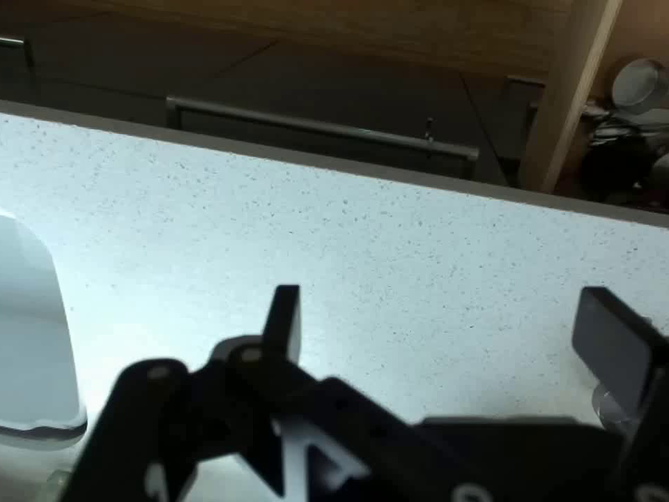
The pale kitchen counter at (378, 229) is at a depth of 48.9 cm.
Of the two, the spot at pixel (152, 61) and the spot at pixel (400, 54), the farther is the spot at pixel (400, 54).
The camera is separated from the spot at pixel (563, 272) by 48.8 cm.
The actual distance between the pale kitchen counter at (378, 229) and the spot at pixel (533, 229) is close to 14.3 cm.
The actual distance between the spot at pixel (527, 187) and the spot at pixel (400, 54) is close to 73.6 cm.
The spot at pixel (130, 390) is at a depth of 10.3 cm.
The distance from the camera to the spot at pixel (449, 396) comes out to 57.8 cm.
